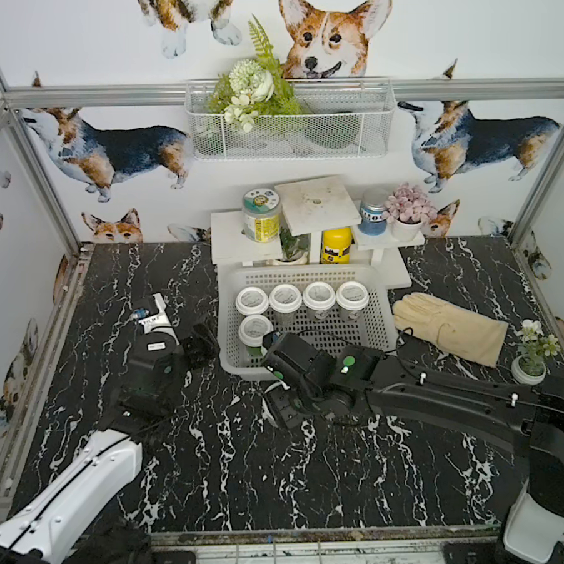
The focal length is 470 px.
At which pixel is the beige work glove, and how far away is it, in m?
(438, 319), 1.077 m
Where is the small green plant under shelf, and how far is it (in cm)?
(292, 246), 112.4 cm
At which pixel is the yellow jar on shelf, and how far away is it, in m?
(336, 245), 1.099 m
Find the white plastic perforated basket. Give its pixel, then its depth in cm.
(377, 326), 98.7 cm
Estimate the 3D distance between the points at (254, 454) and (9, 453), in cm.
49.7
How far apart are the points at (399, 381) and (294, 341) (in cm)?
15.3
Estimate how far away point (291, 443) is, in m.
0.90
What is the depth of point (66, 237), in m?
1.22
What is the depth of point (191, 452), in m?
0.89
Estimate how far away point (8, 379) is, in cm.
96.4
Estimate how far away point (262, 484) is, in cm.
85.2
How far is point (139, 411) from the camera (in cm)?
63.3
